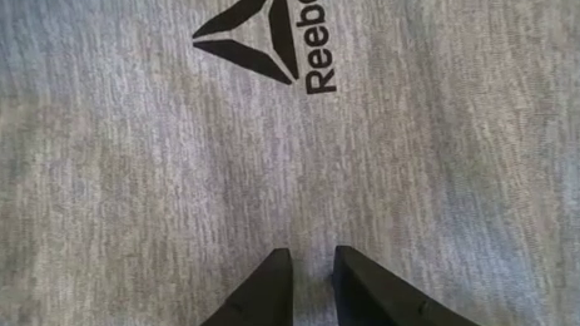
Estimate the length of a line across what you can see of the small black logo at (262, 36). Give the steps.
True size ≈ 3.7 cm
Edge pixels: (191, 36), (330, 36)
Apparent size = 330 − 191 = 139 px
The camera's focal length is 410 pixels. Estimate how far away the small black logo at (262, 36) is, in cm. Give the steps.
Distance = focal length × true size / apparent size = 410 × 3.7 / 139 = 10.9 cm
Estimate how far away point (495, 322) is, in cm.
10.3
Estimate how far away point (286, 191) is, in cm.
10.9
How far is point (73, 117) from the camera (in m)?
0.111
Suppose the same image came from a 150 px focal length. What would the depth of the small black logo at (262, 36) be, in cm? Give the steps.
Distance = focal length × true size / apparent size = 150 × 3.7 / 139 = 4.0 cm
